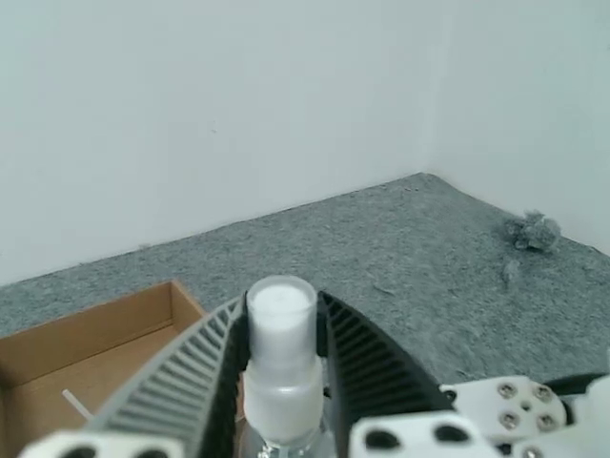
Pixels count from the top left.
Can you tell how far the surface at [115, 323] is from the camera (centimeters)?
approx. 36.5 cm
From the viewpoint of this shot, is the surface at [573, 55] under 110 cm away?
yes
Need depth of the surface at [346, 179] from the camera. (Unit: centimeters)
approx. 69.7 cm
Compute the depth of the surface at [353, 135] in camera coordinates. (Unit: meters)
approx. 0.660 m
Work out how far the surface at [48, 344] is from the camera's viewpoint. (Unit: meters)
approx. 0.334 m
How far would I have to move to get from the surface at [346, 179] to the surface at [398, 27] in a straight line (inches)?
approx. 9.2 in
